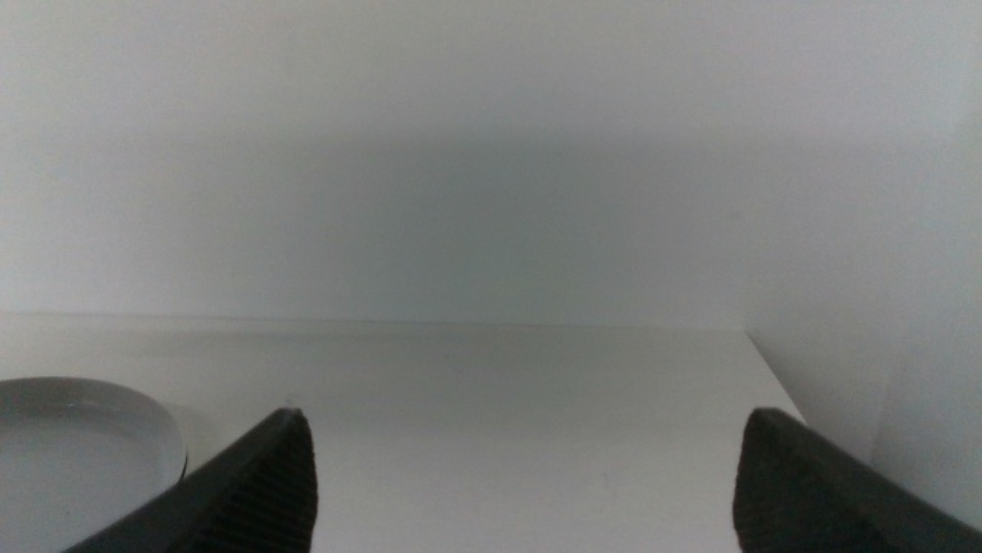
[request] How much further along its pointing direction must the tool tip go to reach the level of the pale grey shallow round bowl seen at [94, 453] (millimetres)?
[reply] The pale grey shallow round bowl seen at [94, 453]: 275 mm.
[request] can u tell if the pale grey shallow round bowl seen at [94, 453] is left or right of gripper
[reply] Looks like left.
